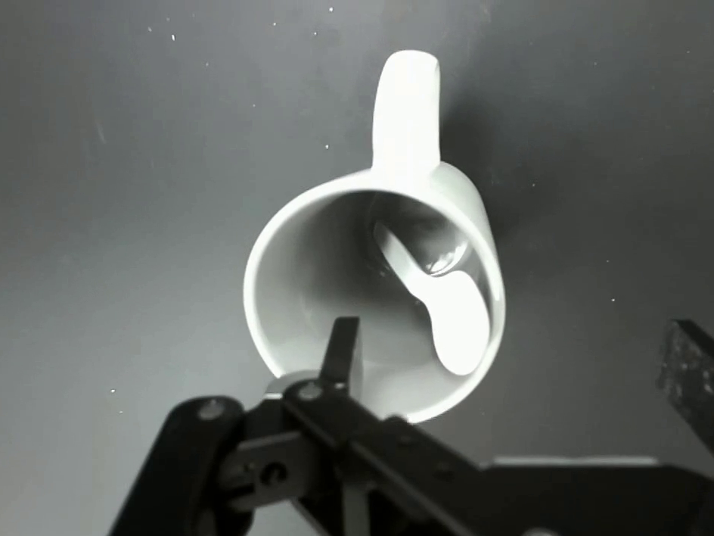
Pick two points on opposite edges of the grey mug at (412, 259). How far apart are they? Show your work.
Real size: about 7.2 cm
Edge pixels: (314, 187), (504, 326)
Size in pixels = sqrt((504 - 314)^2 + (326 - 187)^2) = 235 px
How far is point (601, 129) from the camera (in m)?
0.270
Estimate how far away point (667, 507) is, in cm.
8.6
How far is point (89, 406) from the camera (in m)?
0.372
